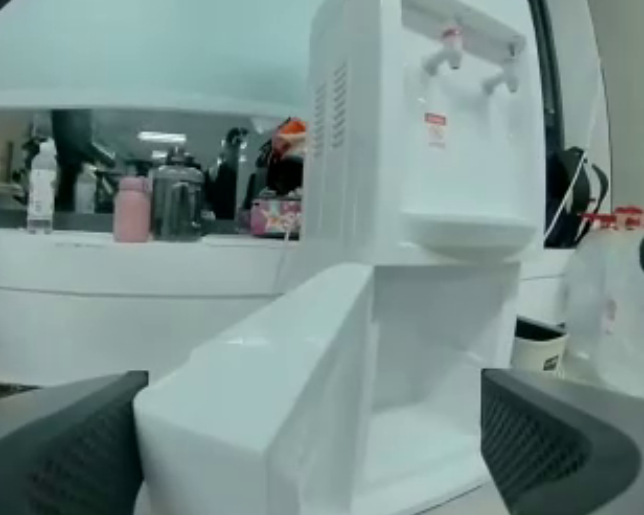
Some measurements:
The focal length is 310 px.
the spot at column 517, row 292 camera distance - 458 millimeters
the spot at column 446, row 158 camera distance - 371 millimeters
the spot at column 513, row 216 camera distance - 416 millimeters
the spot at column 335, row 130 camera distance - 416 millimeters
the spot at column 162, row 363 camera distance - 563 millimeters
